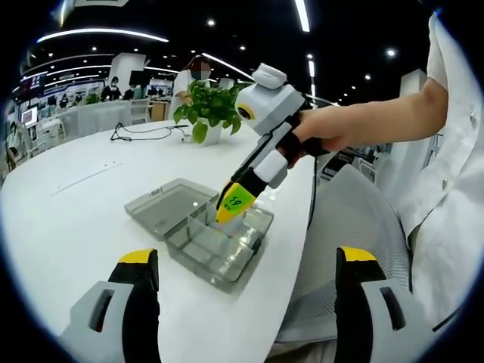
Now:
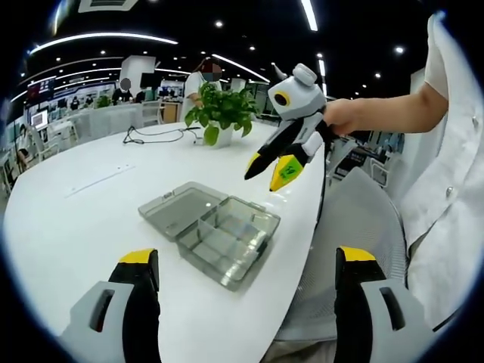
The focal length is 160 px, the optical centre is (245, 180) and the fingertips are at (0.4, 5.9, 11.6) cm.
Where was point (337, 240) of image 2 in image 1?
[332, 238]
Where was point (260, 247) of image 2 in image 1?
[254, 246]
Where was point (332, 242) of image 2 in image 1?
[326, 241]
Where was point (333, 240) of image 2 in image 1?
[327, 238]
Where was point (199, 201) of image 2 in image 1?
[187, 198]
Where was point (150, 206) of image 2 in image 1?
[137, 204]
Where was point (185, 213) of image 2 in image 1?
[174, 211]
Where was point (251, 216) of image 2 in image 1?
[242, 214]
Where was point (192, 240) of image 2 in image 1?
[181, 238]
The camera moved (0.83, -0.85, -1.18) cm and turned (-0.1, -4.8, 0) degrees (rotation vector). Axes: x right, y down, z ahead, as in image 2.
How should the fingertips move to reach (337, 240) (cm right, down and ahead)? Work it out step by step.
Same point in image 1: (332, 238)
Lens distortion: too large to triangulate
Depth by eye ~ 26.5 cm
Right of the camera ~ 18.4 cm
Down from the camera ~ 11.9 cm
Offset = (right, down, depth) - fingertips = (18.4, 11.9, 26.5) - (0.4, 5.9, 11.6) = (18.0, 6.0, 14.9) cm
Is that point where the fingertips would close? no
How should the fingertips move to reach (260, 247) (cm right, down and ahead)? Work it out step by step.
Same point in image 1: (254, 246)
Lens distortion: small
Corrected for the turn = (254, 246) rotated by (0.1, 4.8, 0) degrees = (268, 246)
Disparity in x = 268 - 260 = 8 px, too small to triangulate
Depth by eye ~ 22.7 cm
Right of the camera ~ 2.3 cm
Down from the camera ~ 10.2 cm
Offset = (right, down, depth) - fingertips = (2.3, 10.2, 22.7) - (0.4, 5.9, 11.6) = (1.9, 4.3, 11.1) cm
Is that point where the fingertips would close? no
